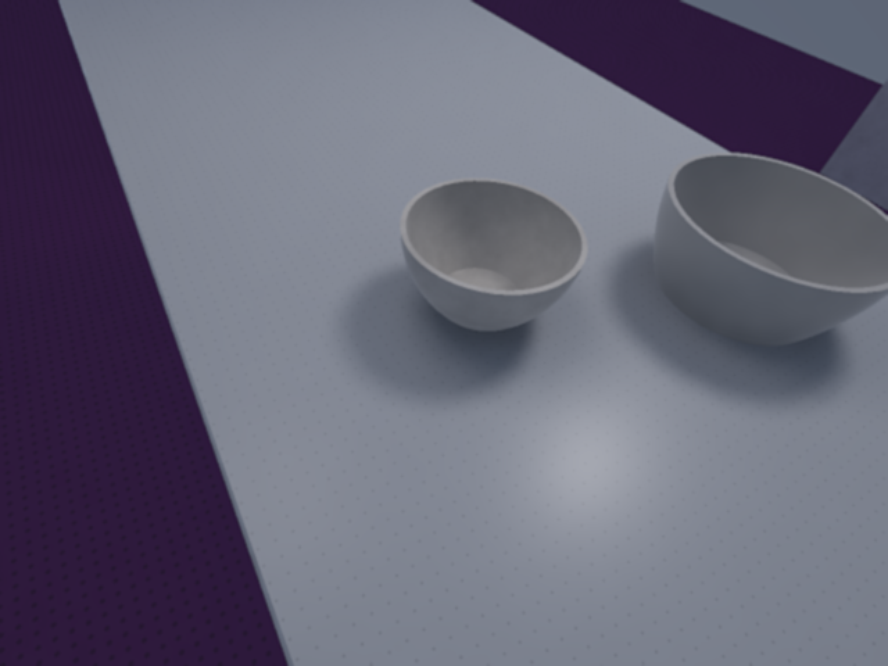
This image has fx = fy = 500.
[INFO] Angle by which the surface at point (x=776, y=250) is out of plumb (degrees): 23 deg
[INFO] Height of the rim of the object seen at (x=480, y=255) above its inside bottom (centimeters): 6.0 centimetres
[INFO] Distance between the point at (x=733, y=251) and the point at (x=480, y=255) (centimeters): 23.1 centimetres
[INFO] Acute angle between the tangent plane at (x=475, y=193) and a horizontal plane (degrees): 82 deg
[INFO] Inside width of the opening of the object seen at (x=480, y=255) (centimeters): 11.4 centimetres
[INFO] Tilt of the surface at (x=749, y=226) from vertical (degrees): 21 deg
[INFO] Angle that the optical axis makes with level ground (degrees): 48 deg
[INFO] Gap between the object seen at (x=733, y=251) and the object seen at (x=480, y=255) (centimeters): 7.1 centimetres
